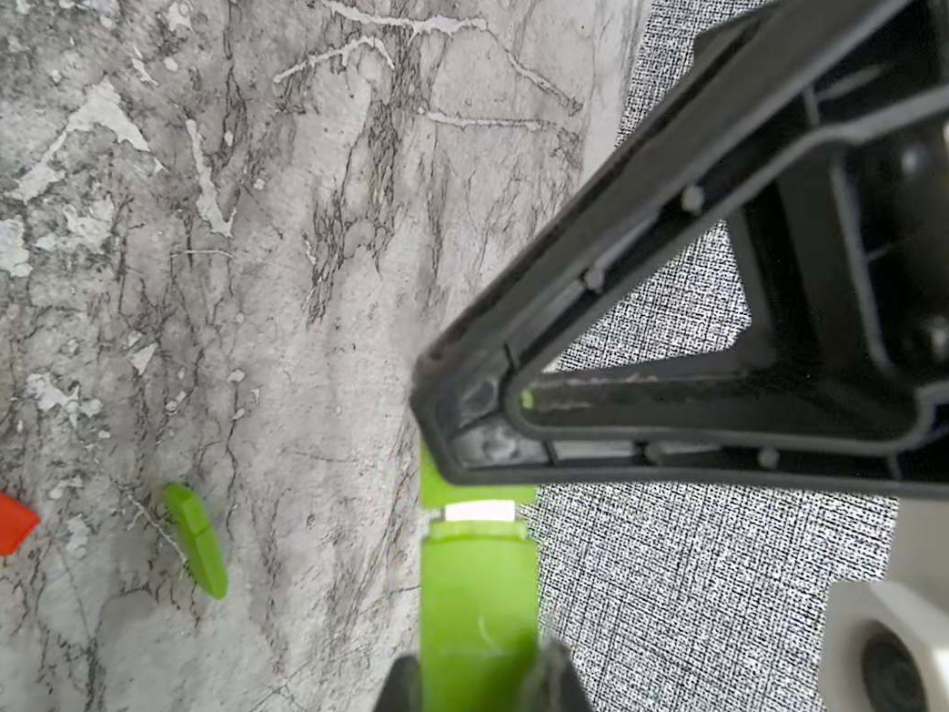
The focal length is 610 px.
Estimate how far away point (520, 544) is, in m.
0.090
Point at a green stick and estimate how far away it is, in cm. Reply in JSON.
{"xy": [477, 598], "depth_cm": 8.8}
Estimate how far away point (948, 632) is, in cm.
10.7
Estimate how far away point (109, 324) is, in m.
0.249
